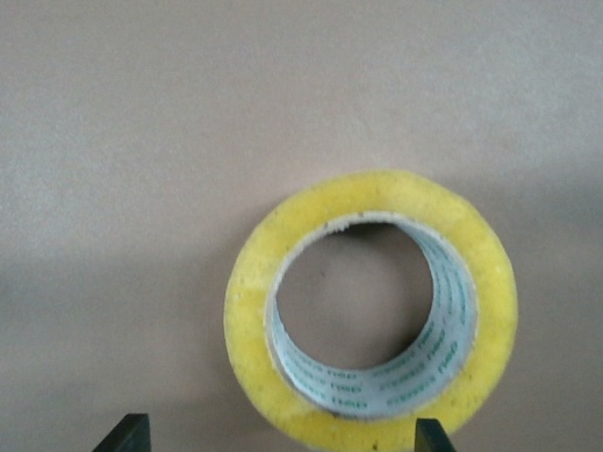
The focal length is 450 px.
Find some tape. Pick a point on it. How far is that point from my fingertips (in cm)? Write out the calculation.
Where the fingertips would meet: at (283, 442), depth ≈ 16.4 cm
Tape: at (358, 413), depth ≈ 17.9 cm
Ahead = object depth − fingertip depth = 17.9 − 16.4 = 1.5 cm
Right of the fingertips ≈ 2.9 cm
Down from the fingertips ≈ -0.6 cm
Distance = √(ahead² + right² + down²) = √(1.5² + 2.9² + (-0.6)²) = 3.3 cm
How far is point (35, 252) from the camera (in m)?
0.204
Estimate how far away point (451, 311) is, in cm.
19.4
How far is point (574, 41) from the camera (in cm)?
20.0
